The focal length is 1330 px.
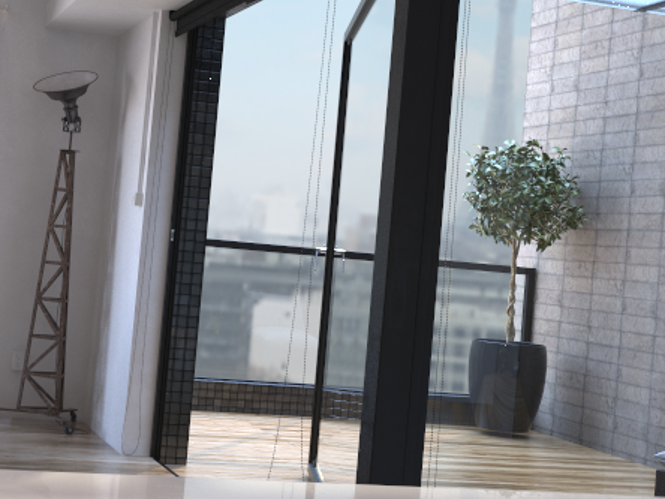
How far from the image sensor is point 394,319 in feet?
12.1

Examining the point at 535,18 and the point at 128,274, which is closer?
the point at 535,18

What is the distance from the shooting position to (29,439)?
244 inches

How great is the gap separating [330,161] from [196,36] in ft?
126

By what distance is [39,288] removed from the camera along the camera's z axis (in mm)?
6639

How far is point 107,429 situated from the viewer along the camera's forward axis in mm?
6381

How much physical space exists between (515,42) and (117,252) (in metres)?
3.16

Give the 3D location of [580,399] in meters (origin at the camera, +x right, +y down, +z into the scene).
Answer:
(0.71, 0.43, 3.94)

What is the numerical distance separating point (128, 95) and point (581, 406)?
3.41 meters

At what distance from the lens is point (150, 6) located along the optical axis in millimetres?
5990

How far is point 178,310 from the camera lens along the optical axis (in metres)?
6.12

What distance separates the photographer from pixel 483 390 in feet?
12.6

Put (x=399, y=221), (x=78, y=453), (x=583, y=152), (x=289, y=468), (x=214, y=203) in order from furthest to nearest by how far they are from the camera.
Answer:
(x=214, y=203) > (x=289, y=468) > (x=78, y=453) > (x=583, y=152) > (x=399, y=221)

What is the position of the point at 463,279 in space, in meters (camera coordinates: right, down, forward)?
(0.36, 0.08, 3.80)

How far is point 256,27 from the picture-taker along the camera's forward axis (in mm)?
44368

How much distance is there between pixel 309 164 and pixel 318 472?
127 ft

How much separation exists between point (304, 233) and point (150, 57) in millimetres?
38271

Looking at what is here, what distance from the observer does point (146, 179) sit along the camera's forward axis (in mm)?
6060

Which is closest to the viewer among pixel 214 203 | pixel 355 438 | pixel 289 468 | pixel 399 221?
pixel 399 221

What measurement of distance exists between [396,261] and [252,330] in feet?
15.9

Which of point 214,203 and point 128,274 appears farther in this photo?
point 214,203

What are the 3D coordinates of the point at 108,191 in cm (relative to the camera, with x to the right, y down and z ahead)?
(-117, -30, 686)

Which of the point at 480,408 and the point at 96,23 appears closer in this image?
the point at 480,408
